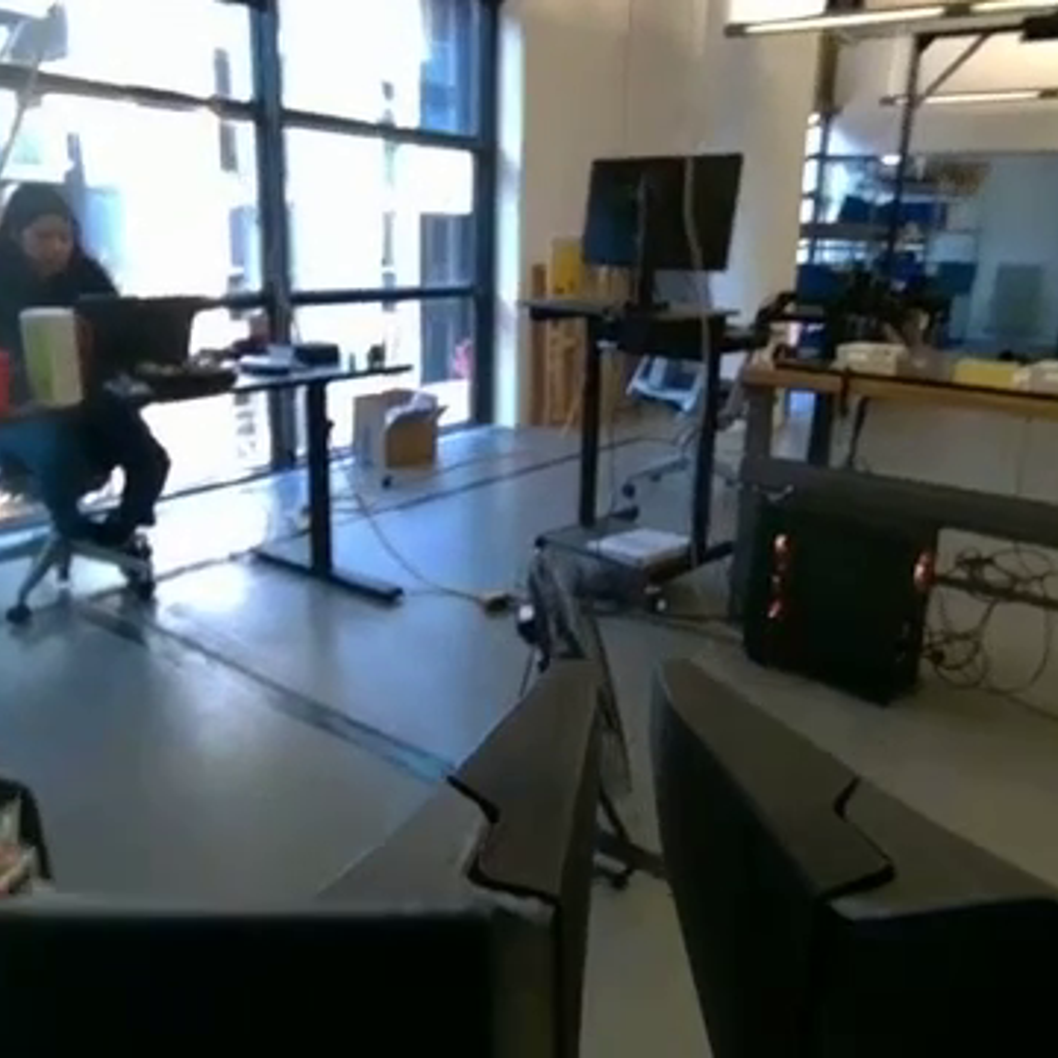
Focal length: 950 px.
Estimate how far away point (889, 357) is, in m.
2.975
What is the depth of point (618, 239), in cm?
315.4
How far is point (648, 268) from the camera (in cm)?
309.0
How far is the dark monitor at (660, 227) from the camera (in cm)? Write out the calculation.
Actual span ≈ 49.5 cm
Edge pixels: (586, 227), (733, 227)
Span in pixels = 733 − 586 = 147 px
Distance from the camera = focal length × actual span / span in pixels = 950 × 49.5 / 147 = 319.9 cm
